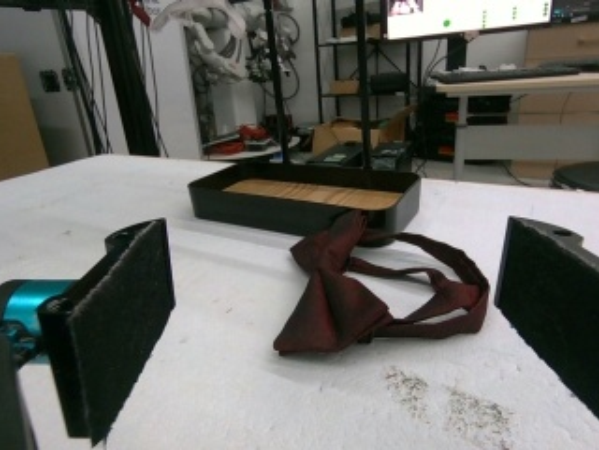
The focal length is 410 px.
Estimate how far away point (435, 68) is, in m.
2.874
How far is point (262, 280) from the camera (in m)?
0.267
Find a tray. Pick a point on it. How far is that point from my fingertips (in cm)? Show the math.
Where the fingertips would meet: pixel (324, 248), depth ≈ 11.2 cm
Tray: pixel (255, 199), depth ≈ 33.4 cm
Ahead = object depth - fingertip depth = 33.4 - 11.2 = 22.2 cm
Right of the fingertips ≈ -3.9 cm
Down from the fingertips ≈ -2.7 cm
Straight-line distance = √(ahead² + right² + down²) = √(22.2² + (-3.9)² + (-2.7)²) = 22.7 cm
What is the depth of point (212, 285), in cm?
26.6
